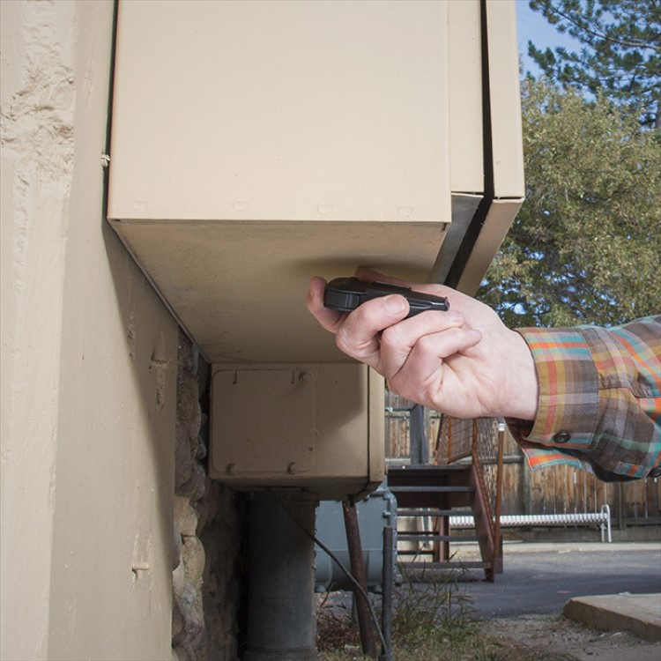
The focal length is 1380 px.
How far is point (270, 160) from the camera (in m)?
1.126
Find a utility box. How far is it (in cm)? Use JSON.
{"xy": [297, 427], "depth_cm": 185.9}
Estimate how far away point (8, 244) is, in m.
0.985
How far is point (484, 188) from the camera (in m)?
1.201
